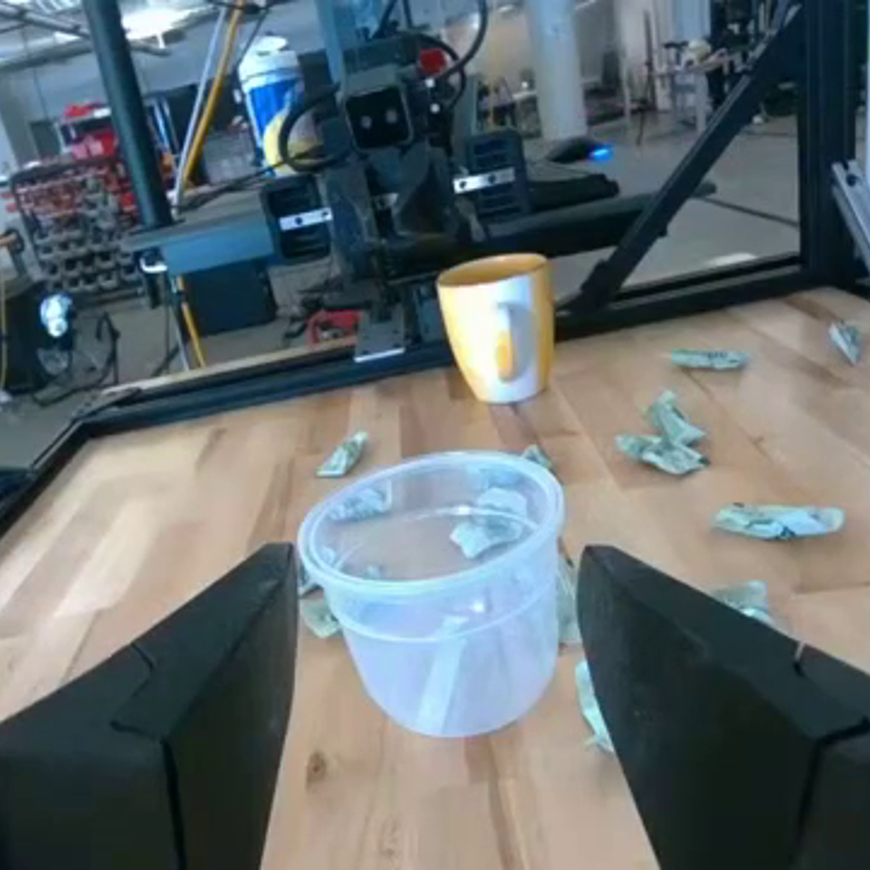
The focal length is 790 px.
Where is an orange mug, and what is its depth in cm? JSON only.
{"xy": [501, 325], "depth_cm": 47.4}
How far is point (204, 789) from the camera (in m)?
0.065
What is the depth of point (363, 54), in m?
0.515
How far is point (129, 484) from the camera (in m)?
0.484
